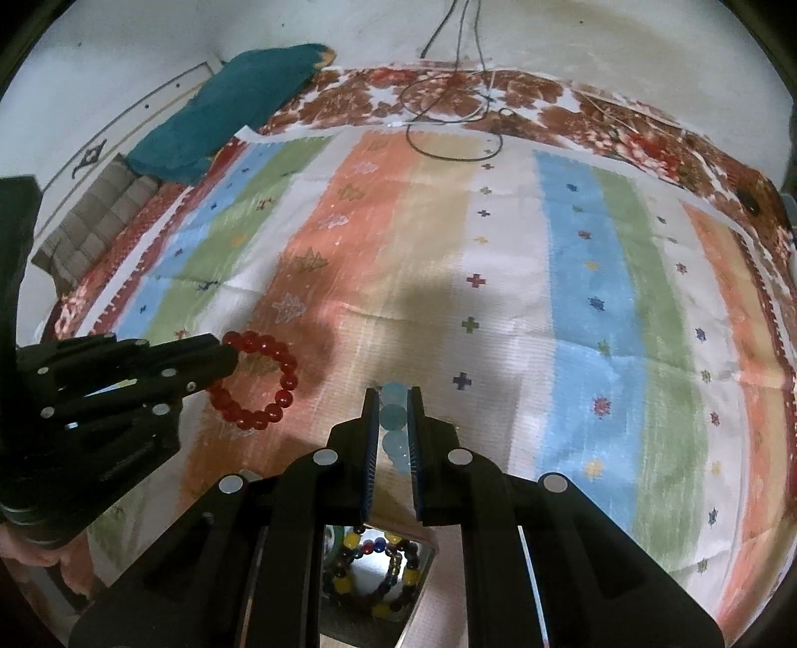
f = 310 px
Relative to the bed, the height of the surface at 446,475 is 16.8cm.
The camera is 25.4cm above the bed.
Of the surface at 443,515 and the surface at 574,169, the surface at 443,515 is higher.
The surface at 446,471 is 16.9cm above the bed.
